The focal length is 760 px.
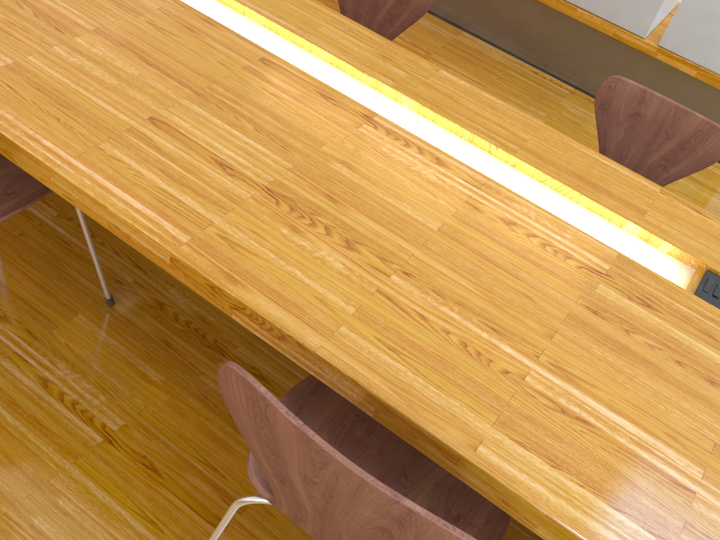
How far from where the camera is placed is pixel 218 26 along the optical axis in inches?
59.3

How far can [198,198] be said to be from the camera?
3.81 ft

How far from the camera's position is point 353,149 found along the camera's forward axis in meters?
1.32

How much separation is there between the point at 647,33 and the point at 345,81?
7.09 feet

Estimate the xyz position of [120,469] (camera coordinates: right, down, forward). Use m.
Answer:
(-0.46, 0.39, 1.48)

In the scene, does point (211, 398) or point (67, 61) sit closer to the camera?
point (67, 61)

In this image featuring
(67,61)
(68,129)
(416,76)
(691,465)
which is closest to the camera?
(691,465)

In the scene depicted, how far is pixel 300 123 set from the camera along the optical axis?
1343mm

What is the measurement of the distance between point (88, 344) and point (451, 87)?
944mm

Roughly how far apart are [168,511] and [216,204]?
64cm

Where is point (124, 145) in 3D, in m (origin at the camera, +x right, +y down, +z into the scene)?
(-0.37, -0.20, 1.21)

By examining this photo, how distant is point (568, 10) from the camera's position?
10.9ft

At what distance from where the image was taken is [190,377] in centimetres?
165

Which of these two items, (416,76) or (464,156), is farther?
(416,76)

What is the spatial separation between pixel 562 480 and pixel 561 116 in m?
2.60

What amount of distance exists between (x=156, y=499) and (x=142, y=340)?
0.38m

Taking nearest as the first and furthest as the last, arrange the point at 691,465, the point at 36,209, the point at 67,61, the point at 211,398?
1. the point at 691,465
2. the point at 67,61
3. the point at 211,398
4. the point at 36,209

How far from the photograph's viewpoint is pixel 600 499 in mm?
942

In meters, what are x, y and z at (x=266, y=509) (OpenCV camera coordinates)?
(-0.18, 0.46, 1.48)

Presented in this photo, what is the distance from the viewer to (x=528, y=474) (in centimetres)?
95

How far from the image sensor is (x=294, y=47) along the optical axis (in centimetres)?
155

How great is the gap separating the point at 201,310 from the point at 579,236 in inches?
35.6

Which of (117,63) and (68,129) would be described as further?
(117,63)
